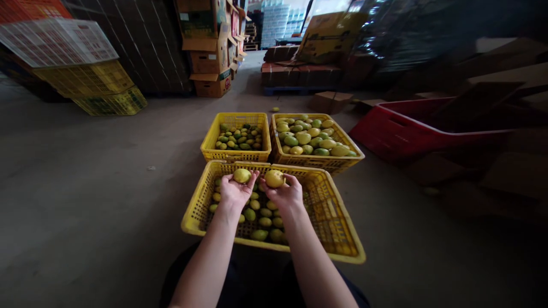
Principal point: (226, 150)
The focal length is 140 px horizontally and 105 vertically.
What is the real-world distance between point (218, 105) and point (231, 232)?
168.0cm

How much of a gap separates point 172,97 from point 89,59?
0.909m

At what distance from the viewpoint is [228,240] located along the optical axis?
0.850ft

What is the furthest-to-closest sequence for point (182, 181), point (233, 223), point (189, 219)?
point (182, 181) → point (189, 219) → point (233, 223)

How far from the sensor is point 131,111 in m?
1.612

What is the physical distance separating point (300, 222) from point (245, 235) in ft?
1.433

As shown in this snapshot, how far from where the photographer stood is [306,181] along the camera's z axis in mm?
658

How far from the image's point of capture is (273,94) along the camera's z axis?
1686mm

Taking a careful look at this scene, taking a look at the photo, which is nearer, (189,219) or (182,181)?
(189,219)

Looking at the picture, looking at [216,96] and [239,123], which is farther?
[216,96]

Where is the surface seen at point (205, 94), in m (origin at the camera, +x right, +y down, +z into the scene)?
(-0.278, -0.975, 1.774)

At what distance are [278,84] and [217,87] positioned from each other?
713mm

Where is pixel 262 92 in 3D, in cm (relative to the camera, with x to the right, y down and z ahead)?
(44.7, -96.1, 168.6)

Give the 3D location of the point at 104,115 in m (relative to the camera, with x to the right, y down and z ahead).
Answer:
(-1.472, -0.573, 1.637)

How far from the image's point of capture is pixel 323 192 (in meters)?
0.546

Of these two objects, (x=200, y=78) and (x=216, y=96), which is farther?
(x=216, y=96)

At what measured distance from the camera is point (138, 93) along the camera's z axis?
1578 millimetres

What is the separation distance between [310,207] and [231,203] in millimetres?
521

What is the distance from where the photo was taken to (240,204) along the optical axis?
292mm

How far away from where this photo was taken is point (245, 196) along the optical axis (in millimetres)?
314

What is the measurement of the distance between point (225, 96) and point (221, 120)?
1013 millimetres

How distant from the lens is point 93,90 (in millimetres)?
1311

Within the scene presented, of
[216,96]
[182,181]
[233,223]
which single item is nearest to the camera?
[233,223]
